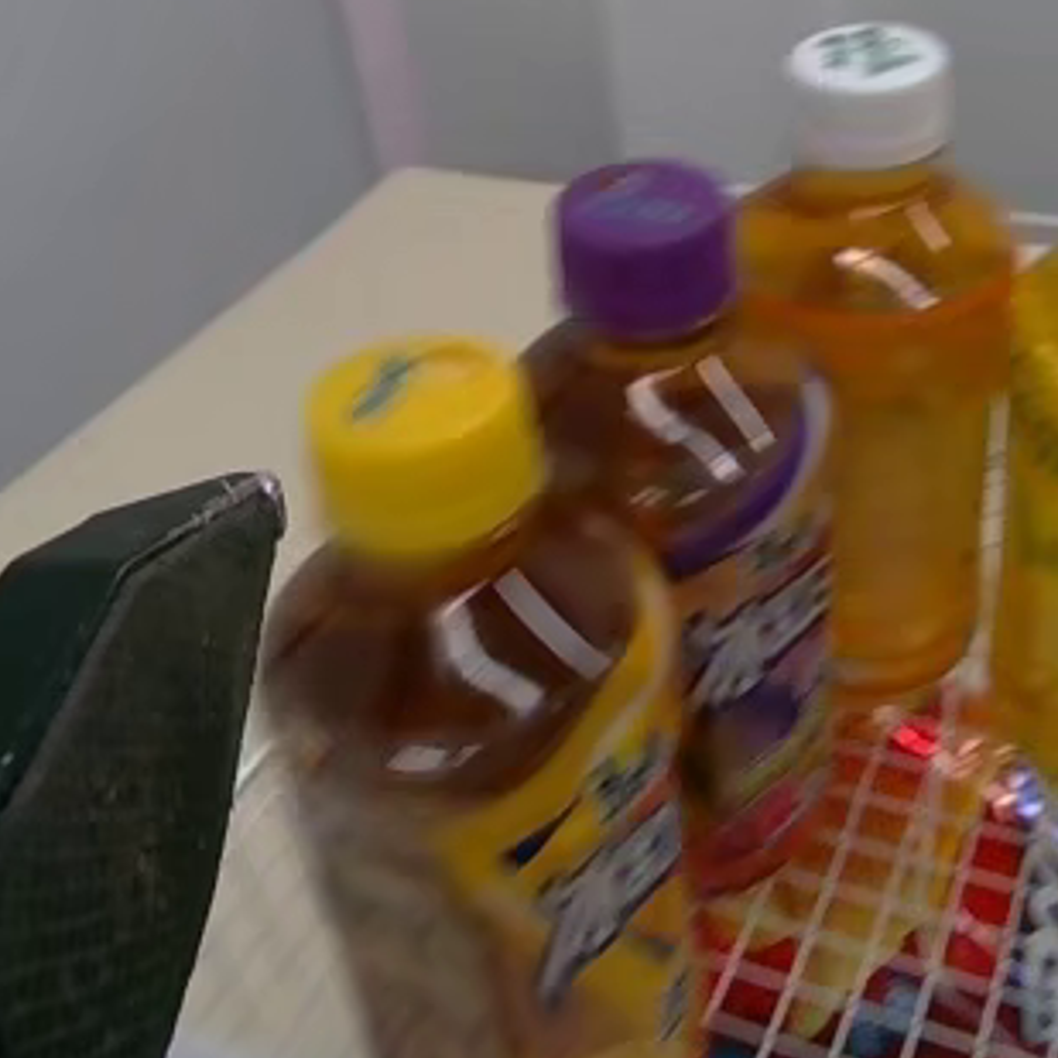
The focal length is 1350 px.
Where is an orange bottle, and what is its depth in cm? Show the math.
Pixel: (470, 693)
Edge pixels: (293, 780), (675, 750)
Size in the image = sqrt((675 - 293)^2 + (780 - 750)^2) = 383 px
Real size ≈ 5.8 cm
Distance = focal length * real size / size in the image = 1350 * 5.8 / 383 = 20.4 cm
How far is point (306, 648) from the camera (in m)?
0.192
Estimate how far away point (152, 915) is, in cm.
7.3
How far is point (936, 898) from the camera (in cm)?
33.7
